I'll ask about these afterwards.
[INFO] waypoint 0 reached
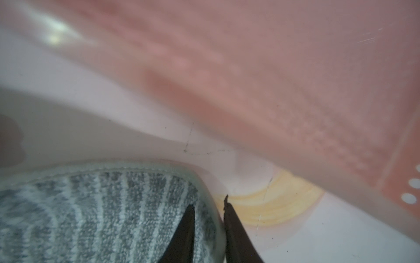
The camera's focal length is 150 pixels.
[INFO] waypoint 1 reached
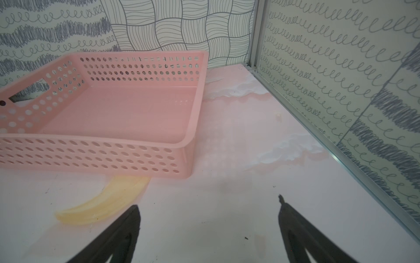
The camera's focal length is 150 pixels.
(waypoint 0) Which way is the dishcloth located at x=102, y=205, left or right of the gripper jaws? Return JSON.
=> {"value": "left"}
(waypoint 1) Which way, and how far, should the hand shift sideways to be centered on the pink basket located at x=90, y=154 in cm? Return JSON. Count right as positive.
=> {"right_cm": -15.6}
